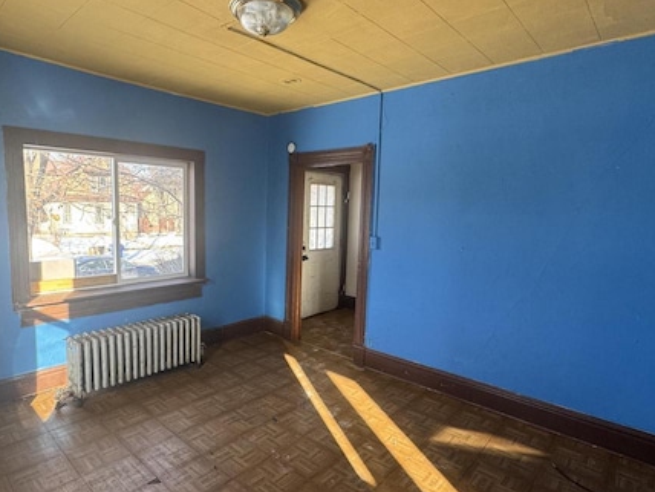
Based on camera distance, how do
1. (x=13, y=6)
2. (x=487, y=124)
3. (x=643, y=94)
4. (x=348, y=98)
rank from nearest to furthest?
(x=13, y=6) < (x=643, y=94) < (x=487, y=124) < (x=348, y=98)

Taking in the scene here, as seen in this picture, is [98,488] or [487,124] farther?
[487,124]

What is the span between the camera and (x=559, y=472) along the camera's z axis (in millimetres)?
2431

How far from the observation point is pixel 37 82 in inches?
99.1

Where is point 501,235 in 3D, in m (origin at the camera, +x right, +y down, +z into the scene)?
(1.25, -0.08, 3.02)

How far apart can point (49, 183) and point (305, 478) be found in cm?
282

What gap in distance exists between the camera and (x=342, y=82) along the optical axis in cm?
325

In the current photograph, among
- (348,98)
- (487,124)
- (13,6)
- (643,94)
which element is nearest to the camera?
(13,6)

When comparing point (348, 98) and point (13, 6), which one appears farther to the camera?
point (348, 98)

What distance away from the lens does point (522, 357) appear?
296cm

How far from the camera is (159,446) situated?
224 cm

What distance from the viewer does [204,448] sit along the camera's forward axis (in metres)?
2.27

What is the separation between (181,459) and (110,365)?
112 centimetres

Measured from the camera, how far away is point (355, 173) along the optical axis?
5.63 meters

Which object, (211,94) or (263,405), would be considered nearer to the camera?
(263,405)

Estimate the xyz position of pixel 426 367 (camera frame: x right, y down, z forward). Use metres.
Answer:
(0.81, 1.05, 3.38)

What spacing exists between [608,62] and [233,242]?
3.40 meters

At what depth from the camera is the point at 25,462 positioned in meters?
1.95

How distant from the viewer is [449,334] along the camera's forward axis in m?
3.27

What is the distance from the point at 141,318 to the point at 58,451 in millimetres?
1354

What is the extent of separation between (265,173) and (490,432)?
3.33 meters

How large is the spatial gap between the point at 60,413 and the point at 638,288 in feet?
12.9

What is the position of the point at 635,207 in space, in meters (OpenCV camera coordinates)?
(1.82, -0.23, 2.57)
